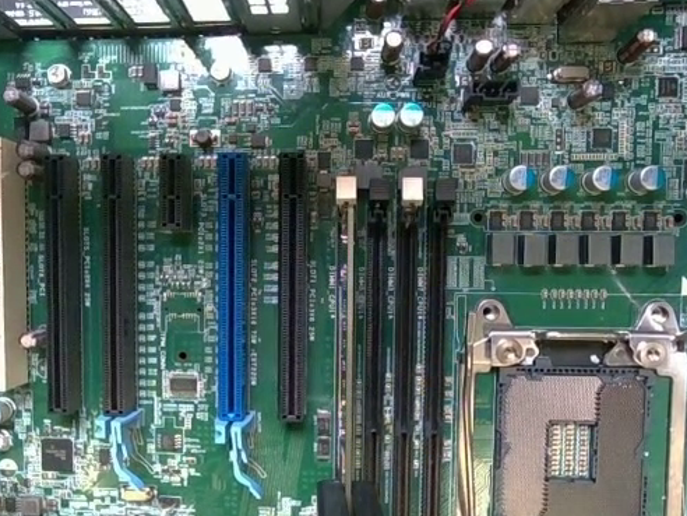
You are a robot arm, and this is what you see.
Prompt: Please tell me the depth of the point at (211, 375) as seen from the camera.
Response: 19.2 centimetres

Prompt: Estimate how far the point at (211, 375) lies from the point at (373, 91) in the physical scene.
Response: 11.5 centimetres

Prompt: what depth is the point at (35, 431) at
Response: 19.1 centimetres

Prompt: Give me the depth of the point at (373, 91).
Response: 19.4 centimetres

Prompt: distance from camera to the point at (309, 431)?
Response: 19.2 centimetres

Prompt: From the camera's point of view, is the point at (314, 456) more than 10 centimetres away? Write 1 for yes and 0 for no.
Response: 1

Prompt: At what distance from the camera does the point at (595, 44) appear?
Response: 19.5 centimetres

